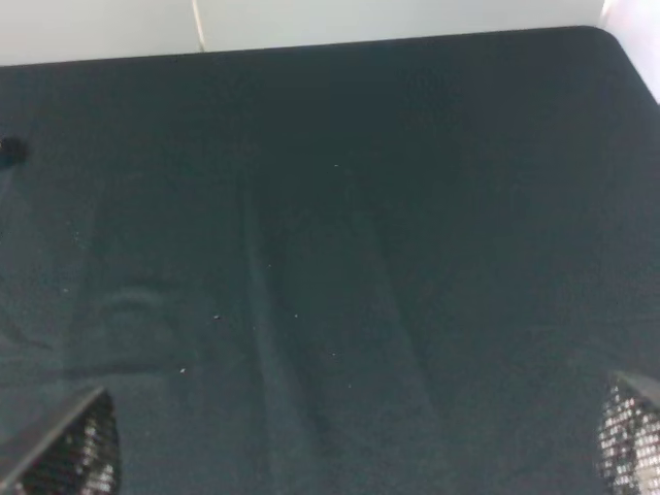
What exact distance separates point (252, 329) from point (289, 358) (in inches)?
1.37

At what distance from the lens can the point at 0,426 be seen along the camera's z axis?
0.39m

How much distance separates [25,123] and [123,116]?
0.287 ft

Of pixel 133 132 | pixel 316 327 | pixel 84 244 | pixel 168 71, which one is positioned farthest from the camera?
pixel 168 71

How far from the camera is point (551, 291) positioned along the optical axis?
44.1cm

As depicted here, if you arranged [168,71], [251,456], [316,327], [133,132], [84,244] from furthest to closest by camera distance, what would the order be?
[168,71] → [133,132] → [84,244] → [316,327] → [251,456]

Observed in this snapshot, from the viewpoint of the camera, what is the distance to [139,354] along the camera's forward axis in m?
0.42

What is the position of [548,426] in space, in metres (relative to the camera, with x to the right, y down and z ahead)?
(0.129, 0.106, 0.379)

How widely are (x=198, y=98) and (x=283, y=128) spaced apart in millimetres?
93

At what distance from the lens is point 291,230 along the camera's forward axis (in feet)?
1.59

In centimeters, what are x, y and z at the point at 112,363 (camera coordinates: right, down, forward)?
(-14.3, 7.5, 41.3)

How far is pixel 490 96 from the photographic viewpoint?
0.58 meters

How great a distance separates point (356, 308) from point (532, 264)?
0.13 metres

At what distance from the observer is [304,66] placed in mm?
619

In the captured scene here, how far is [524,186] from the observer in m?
0.51

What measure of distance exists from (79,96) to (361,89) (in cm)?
26.6

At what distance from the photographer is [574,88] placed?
23.05 inches

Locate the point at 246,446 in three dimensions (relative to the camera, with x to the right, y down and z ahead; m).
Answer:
(-0.051, 0.118, 0.376)

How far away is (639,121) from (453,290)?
10.06 inches

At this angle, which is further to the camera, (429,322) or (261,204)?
(261,204)

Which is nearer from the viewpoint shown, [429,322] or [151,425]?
[151,425]

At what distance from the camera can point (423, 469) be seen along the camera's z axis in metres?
0.36

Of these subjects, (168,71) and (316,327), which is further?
(168,71)
